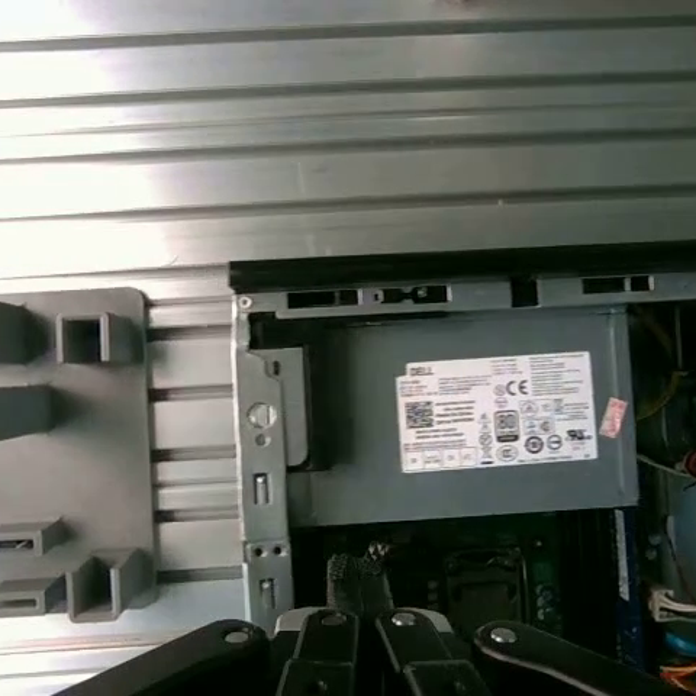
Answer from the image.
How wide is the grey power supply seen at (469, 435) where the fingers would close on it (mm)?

79 mm.

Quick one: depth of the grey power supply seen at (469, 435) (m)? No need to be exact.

0.22 m.

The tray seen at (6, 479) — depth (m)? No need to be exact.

0.37 m.

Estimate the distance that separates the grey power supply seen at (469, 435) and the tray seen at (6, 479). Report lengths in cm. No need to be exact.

30 cm.

